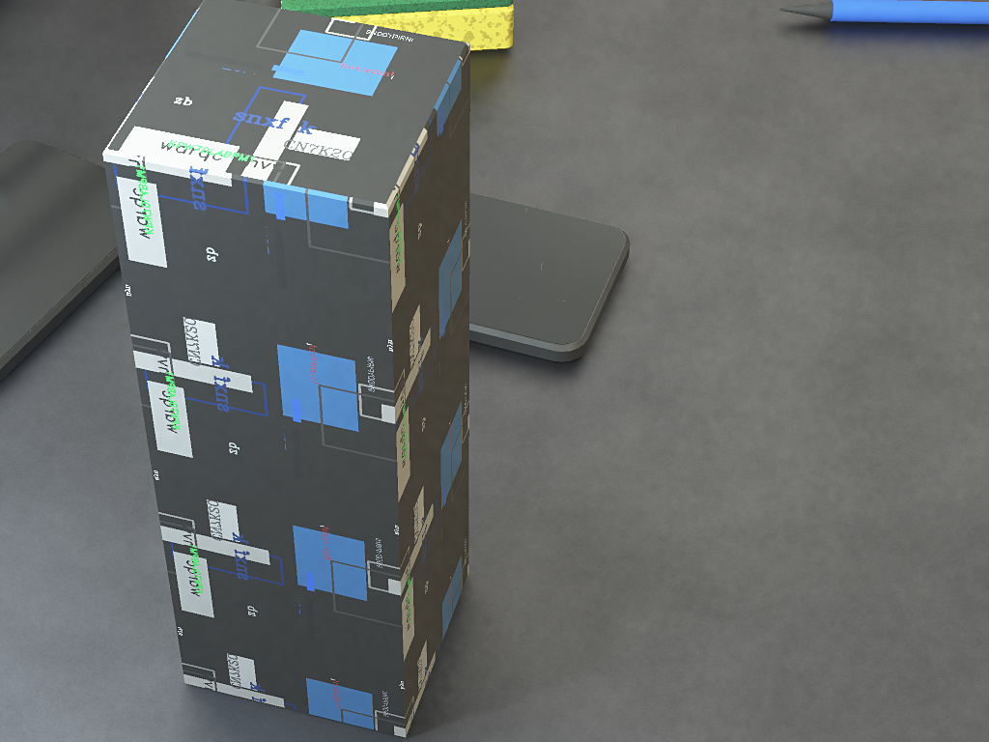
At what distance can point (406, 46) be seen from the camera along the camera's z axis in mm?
523

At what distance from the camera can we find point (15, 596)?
664 millimetres

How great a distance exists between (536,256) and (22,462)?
196mm

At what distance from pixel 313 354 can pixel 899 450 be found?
0.264m

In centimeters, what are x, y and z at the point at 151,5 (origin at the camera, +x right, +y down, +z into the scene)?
(-14.4, -15.3, 88.6)

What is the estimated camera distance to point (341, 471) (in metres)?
0.550

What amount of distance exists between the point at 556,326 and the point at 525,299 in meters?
0.017

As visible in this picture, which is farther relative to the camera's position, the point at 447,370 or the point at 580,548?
the point at 580,548

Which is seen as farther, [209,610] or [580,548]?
[580,548]

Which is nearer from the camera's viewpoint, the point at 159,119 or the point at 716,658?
the point at 159,119

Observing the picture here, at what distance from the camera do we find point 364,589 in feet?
1.910

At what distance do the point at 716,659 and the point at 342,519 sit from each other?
5.77 inches

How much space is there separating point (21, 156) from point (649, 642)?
31.8 centimetres

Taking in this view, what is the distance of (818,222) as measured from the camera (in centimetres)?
79.3

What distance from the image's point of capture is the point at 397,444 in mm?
538

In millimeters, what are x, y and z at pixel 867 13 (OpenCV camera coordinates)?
(154, -148, 876)

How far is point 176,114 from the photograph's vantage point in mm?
503

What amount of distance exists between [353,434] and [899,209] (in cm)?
33.1

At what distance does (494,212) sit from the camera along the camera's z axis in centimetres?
78.3

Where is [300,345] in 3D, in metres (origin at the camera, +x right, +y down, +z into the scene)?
(-0.048, -0.006, 0.521)

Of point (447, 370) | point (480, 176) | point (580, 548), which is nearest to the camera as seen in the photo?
point (447, 370)

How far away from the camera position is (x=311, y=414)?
21.17 inches

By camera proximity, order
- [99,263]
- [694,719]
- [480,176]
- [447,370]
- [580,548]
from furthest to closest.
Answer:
[480,176] > [99,263] > [580,548] > [694,719] > [447,370]
